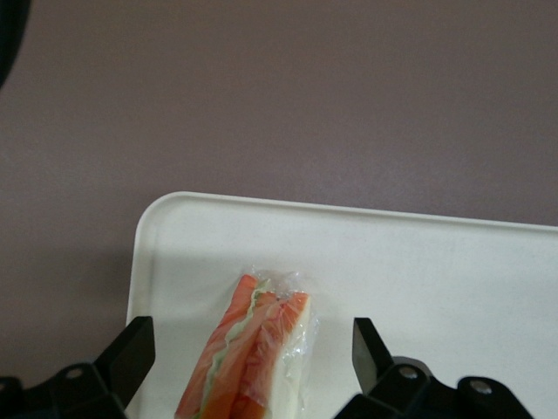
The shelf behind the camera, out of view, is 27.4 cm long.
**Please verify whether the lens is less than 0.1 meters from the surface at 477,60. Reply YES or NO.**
NO

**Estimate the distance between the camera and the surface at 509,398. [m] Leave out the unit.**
0.092

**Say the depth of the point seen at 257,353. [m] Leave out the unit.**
0.179

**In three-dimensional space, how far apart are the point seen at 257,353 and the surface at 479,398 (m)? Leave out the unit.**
0.113

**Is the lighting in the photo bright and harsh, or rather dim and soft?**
The lighting is rather dim and soft.

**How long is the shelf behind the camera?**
The shelf behind the camera is 27.4 cm long.

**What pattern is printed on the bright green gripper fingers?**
The gripper fingers are black, not bright green, and no printed pattern is visible on them.

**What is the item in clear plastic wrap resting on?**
A pale tray

